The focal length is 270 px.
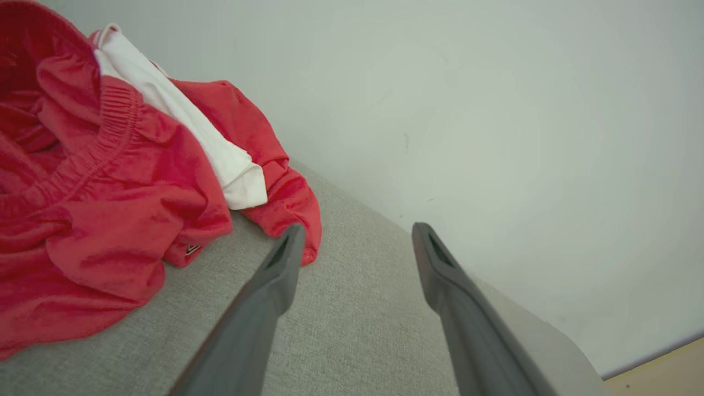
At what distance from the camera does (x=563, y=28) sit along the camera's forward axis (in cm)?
49.2

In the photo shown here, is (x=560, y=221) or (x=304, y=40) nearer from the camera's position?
(x=304, y=40)

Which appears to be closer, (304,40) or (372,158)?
(304,40)

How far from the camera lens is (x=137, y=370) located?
0.125m

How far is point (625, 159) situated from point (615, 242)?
262 mm

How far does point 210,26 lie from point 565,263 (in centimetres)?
108.3

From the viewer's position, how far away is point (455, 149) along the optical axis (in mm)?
623

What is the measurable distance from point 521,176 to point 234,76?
69.7 centimetres

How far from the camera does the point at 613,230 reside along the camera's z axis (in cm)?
70.5

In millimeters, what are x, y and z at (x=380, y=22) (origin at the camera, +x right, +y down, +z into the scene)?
(56, -322, 506)

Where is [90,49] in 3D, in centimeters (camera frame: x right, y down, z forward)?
(-14.8, -8.1, 14.4)

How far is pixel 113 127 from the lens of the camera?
0.463 feet

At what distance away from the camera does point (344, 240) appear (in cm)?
30.0

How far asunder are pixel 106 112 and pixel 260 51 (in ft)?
1.566

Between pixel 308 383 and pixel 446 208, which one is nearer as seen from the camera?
pixel 308 383

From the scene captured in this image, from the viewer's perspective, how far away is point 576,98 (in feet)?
1.813

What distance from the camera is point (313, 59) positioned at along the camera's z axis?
1.785 ft
